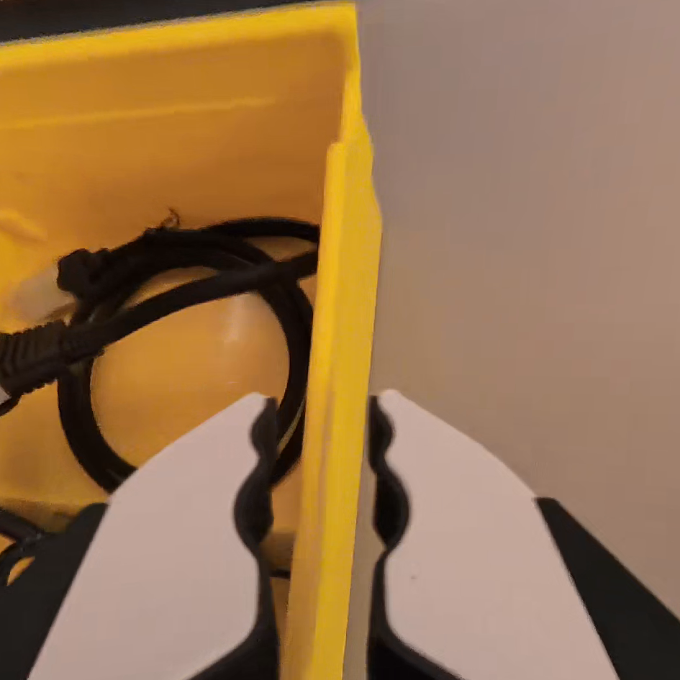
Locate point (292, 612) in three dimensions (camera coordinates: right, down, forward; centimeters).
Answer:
(-1.2, 6.9, 13.6)

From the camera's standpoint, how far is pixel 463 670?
0.063 metres

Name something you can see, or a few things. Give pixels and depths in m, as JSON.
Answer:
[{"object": "yellow bin", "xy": [57, 117], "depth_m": 0.208}]

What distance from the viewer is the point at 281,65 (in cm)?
17.7

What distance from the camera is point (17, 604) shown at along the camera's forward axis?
0.071 metres

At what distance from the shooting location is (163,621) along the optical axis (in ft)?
0.227

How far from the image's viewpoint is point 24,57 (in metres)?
0.188

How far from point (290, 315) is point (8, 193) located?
13.0cm

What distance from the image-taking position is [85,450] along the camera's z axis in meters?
0.252

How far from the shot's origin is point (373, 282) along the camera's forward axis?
0.225 metres

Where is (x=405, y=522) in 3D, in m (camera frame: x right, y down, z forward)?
(0.010, 0.030, 0.089)

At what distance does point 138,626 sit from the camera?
0.224 ft

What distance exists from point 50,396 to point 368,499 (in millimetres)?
164
